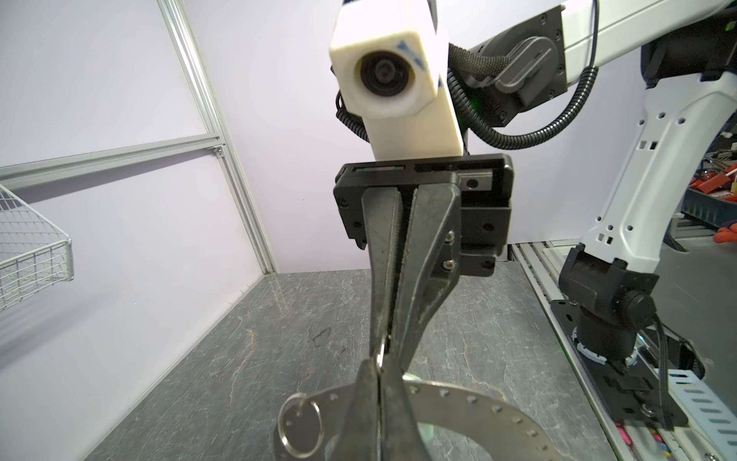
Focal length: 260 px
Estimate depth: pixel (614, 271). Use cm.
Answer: approx. 29.8 cm
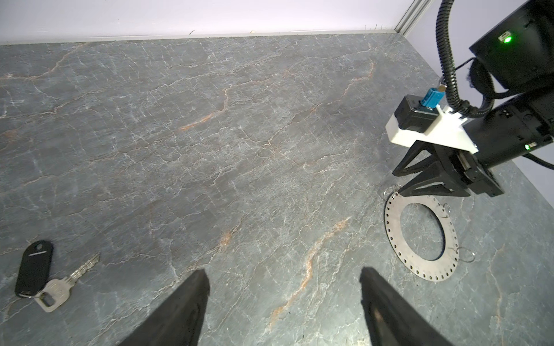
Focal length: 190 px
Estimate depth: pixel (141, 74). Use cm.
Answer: approx. 31.5 cm
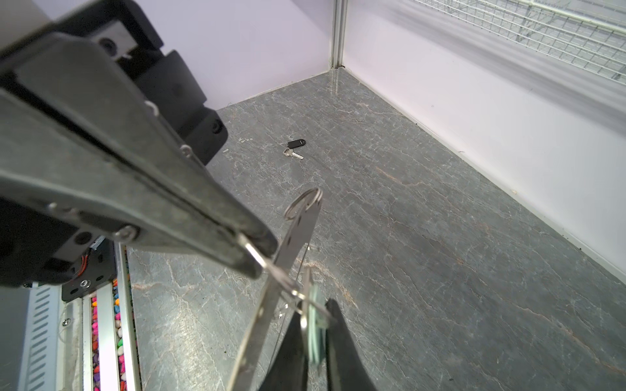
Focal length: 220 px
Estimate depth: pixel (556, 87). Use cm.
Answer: approx. 37.8 cm
